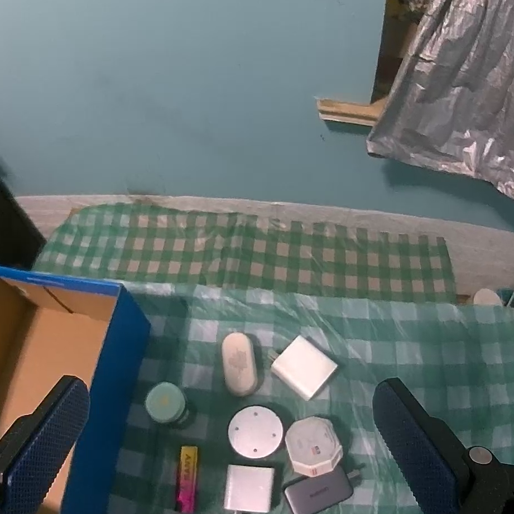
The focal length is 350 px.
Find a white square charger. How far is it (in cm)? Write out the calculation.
Pixel: (304, 368)
Edge pixels: (283, 350), (324, 385)
Span in pixels = √((324 − 283)² + (385 − 350)²) = 54 px
True span ≈ 6.1 cm
Distance = focal length × true span / span in pixels = 350 × 6.1 / 54 = 39.5 cm
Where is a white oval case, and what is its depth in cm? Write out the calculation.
Pixel: (241, 363)
Edge pixels: (222, 367), (255, 361)
Span in pixels = √((255 − 222)² + (367 − 361)²) = 34 px
True span ≈ 3.8 cm
Distance = focal length × true span / span in pixels = 350 × 3.8 / 34 = 39.1 cm
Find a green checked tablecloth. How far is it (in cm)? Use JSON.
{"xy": [428, 369], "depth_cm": 37.6}
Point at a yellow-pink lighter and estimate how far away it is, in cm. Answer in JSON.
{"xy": [188, 478], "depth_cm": 33.8}
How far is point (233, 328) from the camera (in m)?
0.43
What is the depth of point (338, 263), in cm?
86.1
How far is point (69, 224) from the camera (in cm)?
100.6
